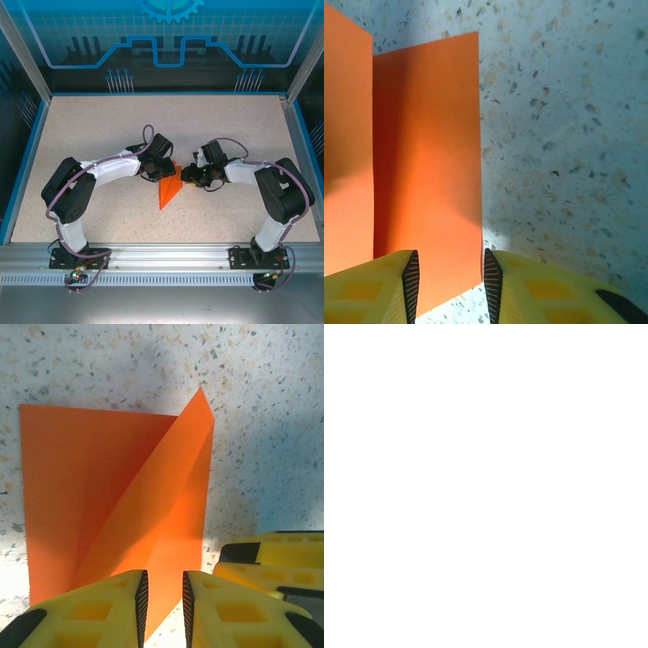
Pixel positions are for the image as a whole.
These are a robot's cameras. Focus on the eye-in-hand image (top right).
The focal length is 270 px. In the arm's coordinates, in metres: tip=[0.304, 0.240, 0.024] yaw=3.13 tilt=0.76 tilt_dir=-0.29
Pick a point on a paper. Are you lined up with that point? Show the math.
Paper: at (420, 148)
Going straight down, the gripper lands at: (479, 243)
Offset right in the image: about -0.031 m
Offset up in the image: about 0.035 m
Image right, in the arm's axes = (cos(yaw), sin(yaw)) = (cos(3.13), sin(3.13)) = (-1.000, 0.012)
Image up, in the arm's axes = (-sin(yaw), cos(yaw)) = (-0.012, -1.000)
Move = offset right * image right + offset up * image up = -0.031 * (-1.000, 0.012) + 0.035 * (-0.012, -1.000) = (0.031, -0.035) m
New position = tip + move = (0.304, 0.240) + (0.031, -0.035) = (0.335, 0.205) m
Distance to move = sqrt(0.031^2 + (-0.035)^2) = 0.047 m
Lined up (within 0.02 m)? 0.047 >= 0.02, so no
